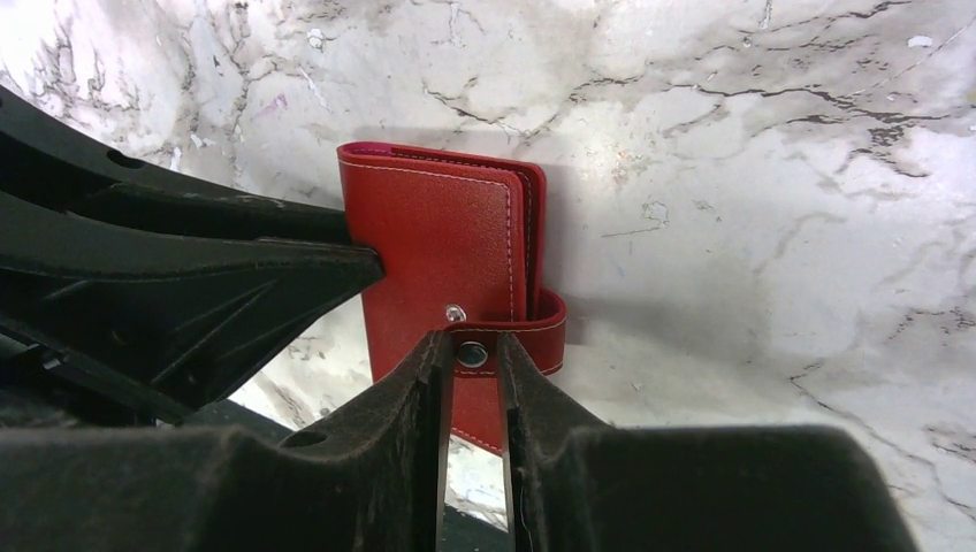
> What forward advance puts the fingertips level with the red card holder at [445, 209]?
3 centimeters.
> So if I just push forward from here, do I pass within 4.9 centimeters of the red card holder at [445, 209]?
Yes.
